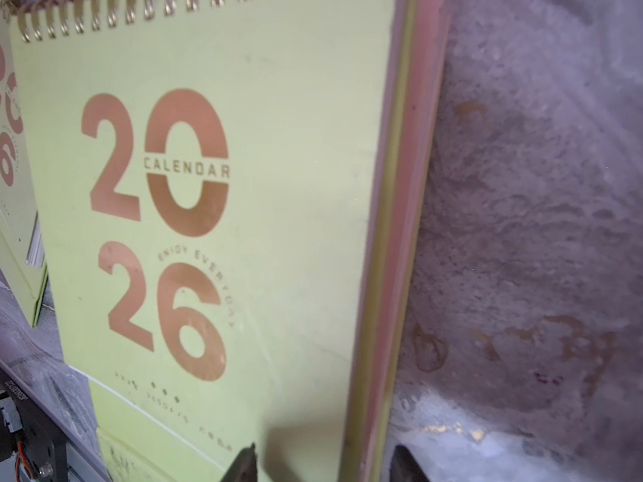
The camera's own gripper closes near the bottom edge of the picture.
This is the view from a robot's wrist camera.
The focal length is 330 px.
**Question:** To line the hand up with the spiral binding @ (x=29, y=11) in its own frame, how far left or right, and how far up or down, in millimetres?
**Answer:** Left 103 mm, up 113 mm.

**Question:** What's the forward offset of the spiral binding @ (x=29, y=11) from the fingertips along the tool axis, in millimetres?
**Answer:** Around 80 mm.

